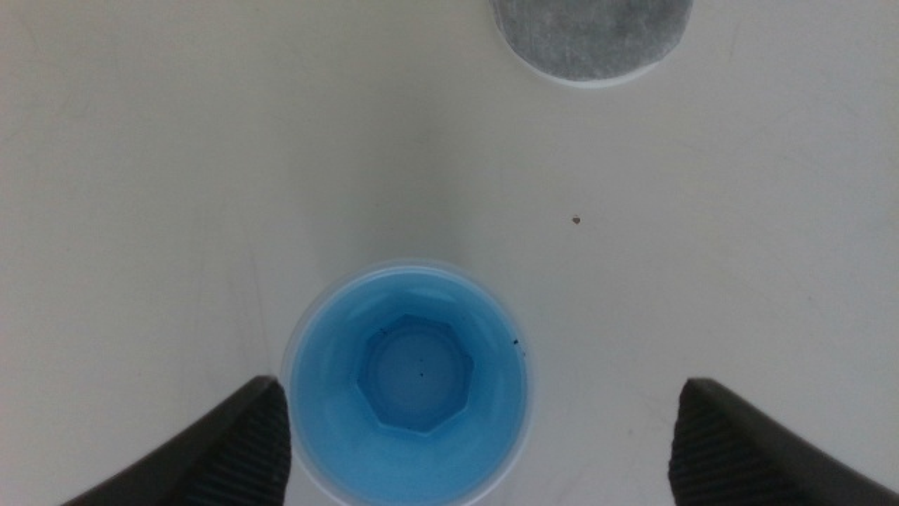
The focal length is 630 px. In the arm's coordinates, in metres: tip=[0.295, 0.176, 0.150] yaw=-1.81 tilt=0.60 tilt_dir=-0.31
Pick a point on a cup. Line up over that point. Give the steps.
Cup: at (409, 380)
Spot straight below the gripper: (447, 423)
Offset right in the image ≈ -0.015 m
Offset up in the image ≈ 0.016 m
Image right, in the arm's axes = (cos(yaw), sin(yaw)) = (cos(-1.81), sin(-1.81)) = (-0.237, -0.972)
Image up, in the arm's axes = (-sin(yaw), cos(yaw)) = (0.972, -0.237)
Move = offset right × image right + offset up × image up = -0.015 × (-0.237, -0.972) + 0.016 × (0.972, -0.237) = (0.019, 0.011) m
Goal = tip + move = (0.295, 0.176) + (0.019, 0.011) = (0.314, 0.187) m
Distance to move = √(0.019² + 0.011²) = 0.022 m
Lined up before moving (within 0.02 m)? 0.022 ≥ 0.02, so no
